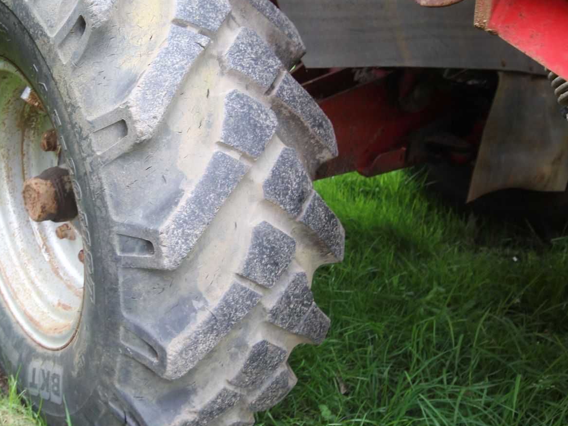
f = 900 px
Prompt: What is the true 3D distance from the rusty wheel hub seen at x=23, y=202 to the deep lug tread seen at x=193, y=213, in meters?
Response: About 0.697 meters.

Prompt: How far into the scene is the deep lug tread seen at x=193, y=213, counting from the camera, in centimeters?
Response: About 126.8 centimeters.

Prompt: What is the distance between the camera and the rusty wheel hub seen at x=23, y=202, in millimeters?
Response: About 1882 millimeters.

